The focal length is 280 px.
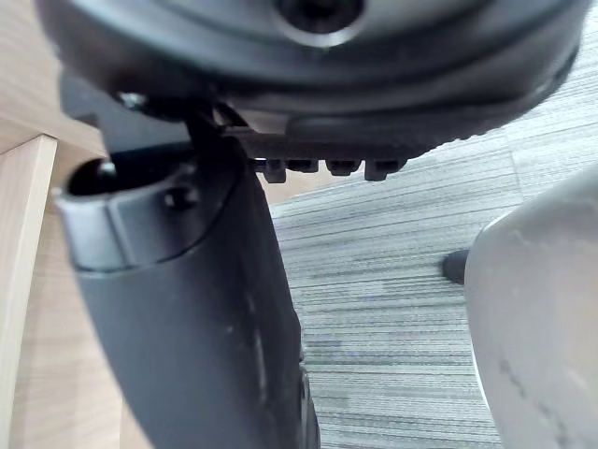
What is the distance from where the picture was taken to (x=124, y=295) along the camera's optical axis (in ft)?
0.166

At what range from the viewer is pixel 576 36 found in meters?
0.050

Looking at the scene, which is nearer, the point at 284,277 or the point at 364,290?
the point at 284,277

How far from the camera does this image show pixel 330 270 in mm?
614

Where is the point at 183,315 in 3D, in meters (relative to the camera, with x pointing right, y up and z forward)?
(-0.023, -0.016, 0.053)

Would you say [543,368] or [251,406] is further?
[543,368]

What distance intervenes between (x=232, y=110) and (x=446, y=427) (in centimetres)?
61.4

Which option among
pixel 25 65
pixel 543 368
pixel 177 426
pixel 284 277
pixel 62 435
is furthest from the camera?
pixel 62 435

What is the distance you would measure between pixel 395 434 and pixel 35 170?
661mm

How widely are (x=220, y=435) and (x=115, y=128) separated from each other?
0.226 ft

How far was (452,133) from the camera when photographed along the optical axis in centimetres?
6.4

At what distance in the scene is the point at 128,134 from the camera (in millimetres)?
51

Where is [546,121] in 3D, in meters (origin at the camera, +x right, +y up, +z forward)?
(0.438, 0.196, 0.507)

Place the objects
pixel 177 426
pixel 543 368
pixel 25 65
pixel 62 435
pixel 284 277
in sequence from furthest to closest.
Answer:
pixel 62 435
pixel 25 65
pixel 543 368
pixel 284 277
pixel 177 426

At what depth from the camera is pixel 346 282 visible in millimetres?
595

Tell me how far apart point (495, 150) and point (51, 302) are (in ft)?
2.921

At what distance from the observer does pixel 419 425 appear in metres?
0.495

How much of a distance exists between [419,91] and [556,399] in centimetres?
18.4

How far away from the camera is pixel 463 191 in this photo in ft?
1.774

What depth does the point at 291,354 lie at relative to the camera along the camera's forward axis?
8.0cm

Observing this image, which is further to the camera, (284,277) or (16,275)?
(16,275)

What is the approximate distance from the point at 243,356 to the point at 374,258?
545mm

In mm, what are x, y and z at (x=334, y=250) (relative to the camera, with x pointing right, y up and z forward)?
(66, -47, 619)
